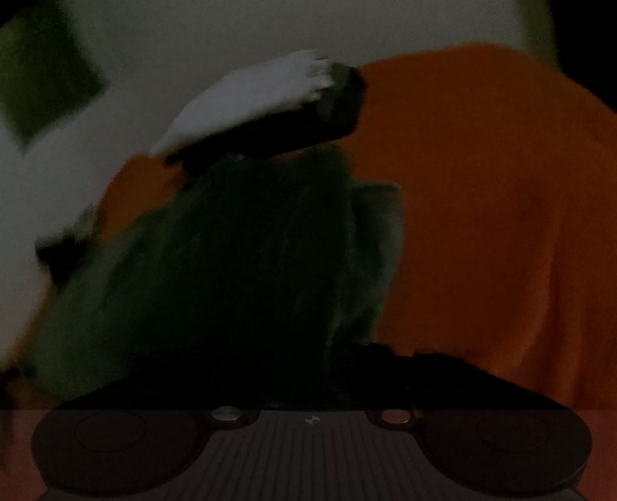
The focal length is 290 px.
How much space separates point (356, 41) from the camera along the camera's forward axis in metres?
0.704

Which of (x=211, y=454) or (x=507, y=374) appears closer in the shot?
(x=211, y=454)

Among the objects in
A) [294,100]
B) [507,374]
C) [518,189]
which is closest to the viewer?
[507,374]

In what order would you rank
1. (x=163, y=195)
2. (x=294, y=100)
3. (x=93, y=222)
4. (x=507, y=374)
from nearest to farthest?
1. (x=507, y=374)
2. (x=294, y=100)
3. (x=163, y=195)
4. (x=93, y=222)

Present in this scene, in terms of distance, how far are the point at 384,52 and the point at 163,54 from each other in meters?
0.824

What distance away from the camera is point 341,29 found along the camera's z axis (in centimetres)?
67.6

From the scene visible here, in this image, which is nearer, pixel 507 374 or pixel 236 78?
pixel 507 374

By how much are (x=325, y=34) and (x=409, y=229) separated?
885 mm

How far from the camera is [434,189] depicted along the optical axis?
0.196m

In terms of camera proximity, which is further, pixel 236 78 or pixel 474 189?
pixel 236 78

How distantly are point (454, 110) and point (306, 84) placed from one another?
0.210 metres

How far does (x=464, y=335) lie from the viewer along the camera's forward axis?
0.397 feet

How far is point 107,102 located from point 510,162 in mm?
1483

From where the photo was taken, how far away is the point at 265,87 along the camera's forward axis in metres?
0.331

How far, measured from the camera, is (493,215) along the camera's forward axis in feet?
0.514

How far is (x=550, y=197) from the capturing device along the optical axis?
140 millimetres

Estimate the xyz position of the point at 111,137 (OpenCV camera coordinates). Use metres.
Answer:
(-0.903, -0.573, 0.938)

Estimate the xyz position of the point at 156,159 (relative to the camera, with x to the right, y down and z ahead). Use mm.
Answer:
(-496, -335, 756)

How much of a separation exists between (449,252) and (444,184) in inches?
2.75

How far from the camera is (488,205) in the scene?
6.46 inches

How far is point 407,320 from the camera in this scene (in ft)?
0.465

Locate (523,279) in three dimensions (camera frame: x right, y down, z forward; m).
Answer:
(0.111, 0.007, 0.122)

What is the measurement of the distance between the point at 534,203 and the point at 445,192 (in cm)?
6.8
